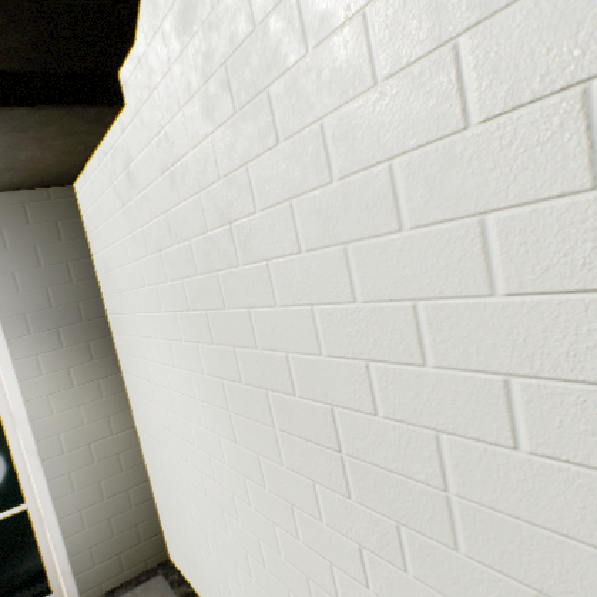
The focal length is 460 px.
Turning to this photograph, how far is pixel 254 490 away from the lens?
2121mm

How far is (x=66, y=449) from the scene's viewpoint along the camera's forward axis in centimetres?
345

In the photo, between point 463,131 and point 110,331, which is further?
point 110,331

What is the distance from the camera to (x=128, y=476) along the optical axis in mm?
3734

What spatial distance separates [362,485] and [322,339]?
1.57 feet

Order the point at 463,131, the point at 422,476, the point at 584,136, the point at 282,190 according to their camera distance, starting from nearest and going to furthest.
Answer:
the point at 584,136, the point at 463,131, the point at 422,476, the point at 282,190

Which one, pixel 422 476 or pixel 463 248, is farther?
pixel 422 476

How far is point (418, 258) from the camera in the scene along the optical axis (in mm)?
1098

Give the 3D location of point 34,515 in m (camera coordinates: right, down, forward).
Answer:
(-2.15, 1.77, 3.42)

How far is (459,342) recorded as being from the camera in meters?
1.06

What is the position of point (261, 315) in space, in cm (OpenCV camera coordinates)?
(-15, 7, 171)

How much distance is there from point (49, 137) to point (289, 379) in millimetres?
1994

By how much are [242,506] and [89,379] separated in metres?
1.99

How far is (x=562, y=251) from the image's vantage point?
0.86m

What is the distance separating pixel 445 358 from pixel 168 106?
1555mm

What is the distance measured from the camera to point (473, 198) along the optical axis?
96cm

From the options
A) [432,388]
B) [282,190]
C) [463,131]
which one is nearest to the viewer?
[463,131]

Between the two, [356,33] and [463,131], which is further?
[356,33]

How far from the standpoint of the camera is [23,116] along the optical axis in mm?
2123

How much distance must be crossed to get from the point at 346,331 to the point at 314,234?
0.99ft

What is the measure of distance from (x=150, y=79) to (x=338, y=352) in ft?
4.97

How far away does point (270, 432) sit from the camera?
1864 mm

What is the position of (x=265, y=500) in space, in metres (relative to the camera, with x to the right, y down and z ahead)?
(-0.16, 0.93, 2.04)
